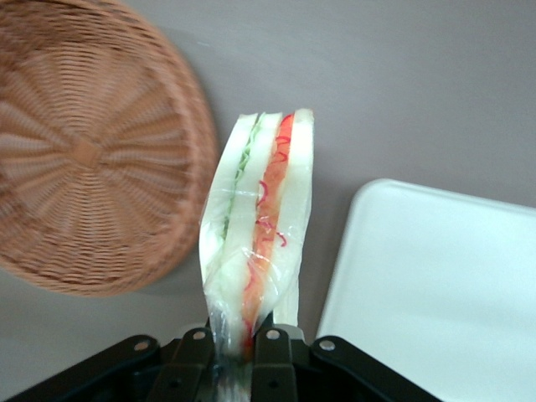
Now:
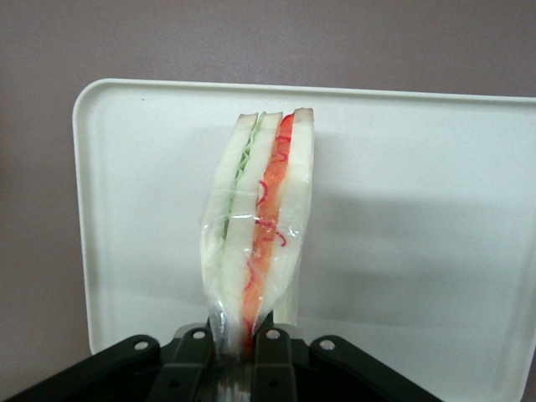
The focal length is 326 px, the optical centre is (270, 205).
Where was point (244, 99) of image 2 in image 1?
[478, 202]
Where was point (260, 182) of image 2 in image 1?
moved
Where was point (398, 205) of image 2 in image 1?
out of view
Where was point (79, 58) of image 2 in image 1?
[360, 152]
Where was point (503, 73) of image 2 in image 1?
out of view
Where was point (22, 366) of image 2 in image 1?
hidden
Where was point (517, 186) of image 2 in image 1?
out of view
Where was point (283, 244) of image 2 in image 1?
moved
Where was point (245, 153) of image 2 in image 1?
moved
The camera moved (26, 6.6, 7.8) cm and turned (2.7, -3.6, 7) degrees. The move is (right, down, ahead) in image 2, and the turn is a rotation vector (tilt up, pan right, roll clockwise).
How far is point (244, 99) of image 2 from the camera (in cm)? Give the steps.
Same point in image 1: (478, 202)
Lens distortion: small
With the camera's turn undone = (478, 202) rotated by (-2.7, 3.6, -7) degrees = (507, 190)
Shift in x = 507 - 244 = 263 px
Pixels from centre = 507 - 270 = 237 px
Depth = (focal length * move right - pixels from centre * move ahead) / shift = (326 * 26 - 237 * 7.8) / 263 = (8476 - 1848.6) / 263 = 6627.4 / 263 = 25.2 cm
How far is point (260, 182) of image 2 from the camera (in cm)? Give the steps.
Same point in image 1: it moved, so can't triangulate
Depth by eye: about 15.3 cm
